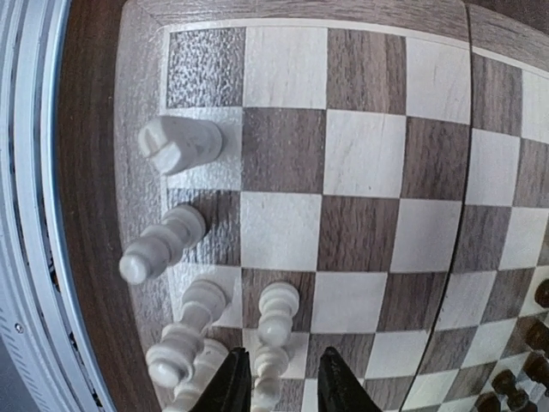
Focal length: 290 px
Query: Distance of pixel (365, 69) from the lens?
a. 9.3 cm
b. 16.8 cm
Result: a.
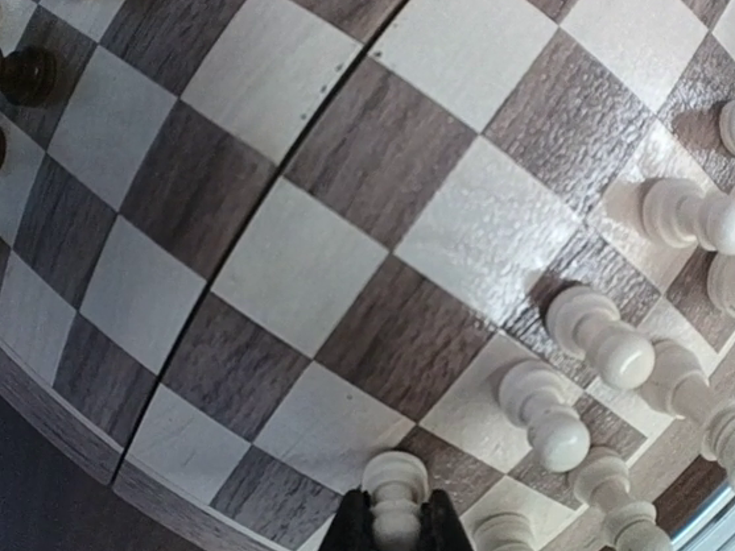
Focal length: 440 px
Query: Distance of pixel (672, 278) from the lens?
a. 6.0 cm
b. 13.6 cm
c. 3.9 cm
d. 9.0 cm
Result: d.
